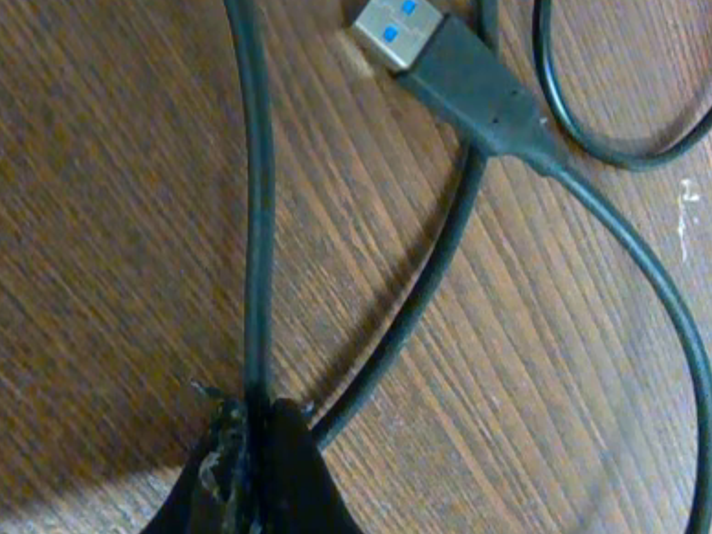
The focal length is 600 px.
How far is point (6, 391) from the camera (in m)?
0.082
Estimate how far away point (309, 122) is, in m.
0.102
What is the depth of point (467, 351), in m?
0.121
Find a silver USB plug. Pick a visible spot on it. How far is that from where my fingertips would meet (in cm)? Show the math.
Where the fingertips would meet: pixel (263, 430), depth ≈ 9.5 cm
Silver USB plug: pixel (397, 22), depth ≈ 10.4 cm
Ahead = object depth − fingertip depth = 10.4 − 9.5 = 0.9 cm
Right of the fingertips ≈ 2.3 cm
Down from the fingertips ≈ -6.8 cm
Total distance = √(ahead² + right² + down²) = √(0.9² + 2.3² + (-6.8)²) = 7.2 cm
